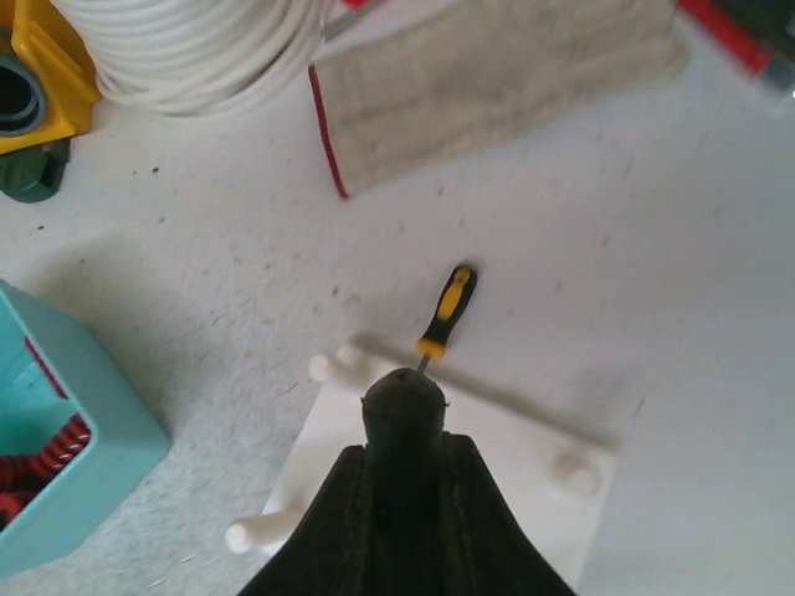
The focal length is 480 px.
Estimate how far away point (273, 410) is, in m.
0.296
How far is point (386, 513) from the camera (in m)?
0.080
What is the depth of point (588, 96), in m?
0.298
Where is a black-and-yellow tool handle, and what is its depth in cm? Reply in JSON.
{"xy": [460, 288], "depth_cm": 28.0}
